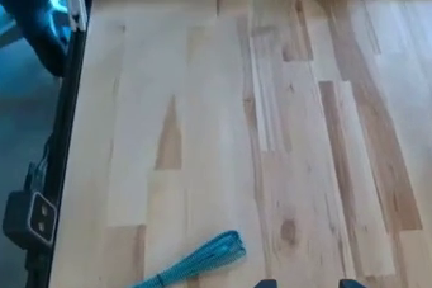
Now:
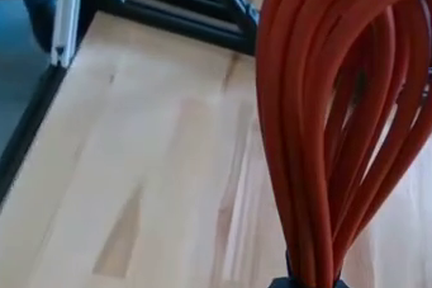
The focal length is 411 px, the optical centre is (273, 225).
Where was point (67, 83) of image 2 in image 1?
[89, 42]
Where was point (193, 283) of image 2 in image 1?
[238, 159]
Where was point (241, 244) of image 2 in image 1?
[269, 122]
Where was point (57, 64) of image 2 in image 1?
[77, 29]
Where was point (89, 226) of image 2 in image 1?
[141, 139]
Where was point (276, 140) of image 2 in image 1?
moved
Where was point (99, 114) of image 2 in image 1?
[122, 58]
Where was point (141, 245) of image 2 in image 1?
[187, 142]
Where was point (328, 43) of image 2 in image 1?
out of view
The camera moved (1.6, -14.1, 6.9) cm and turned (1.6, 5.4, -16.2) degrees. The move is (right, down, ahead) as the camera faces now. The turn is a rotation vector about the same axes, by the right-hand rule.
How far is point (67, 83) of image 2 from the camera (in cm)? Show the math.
Match in image 1: (89, 42)
Lens distortion: small
Corrected for the turn = (89, 42) rotated by (-1.6, -5.4, 16.2) degrees = (104, -2)
Disparity in y = -2 - 83 = -85 px
Pixels from centre = -2 - 225 = -227 px
Depth = (focal length · move down - pixels from centre · move ahead) / disparity = (411 · (-14.1) - (-227) · 6.9) / (-85) = (-5795.1 - (-1566.3)) / (-85) = -4228.8 / (-85) = 49.8 cm
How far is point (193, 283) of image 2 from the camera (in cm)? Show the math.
Match in image 1: (238, 159)
Lens distortion: small
Corrected for the turn = (238, 159) rotated by (-1.6, -5.4, 16.2) degrees = (218, 157)
Disparity in y = 157 - 283 = -126 px
Pixels from centre = 157 - 225 = -68 px
Depth = (focal length · move down - pixels from centre · move ahead) / disparity = (411 · (-14.1) - (-68) · 6.9) / (-126) = (-5795.1 - (-469.2)) / (-126) = -5325.9 / (-126) = 42.3 cm
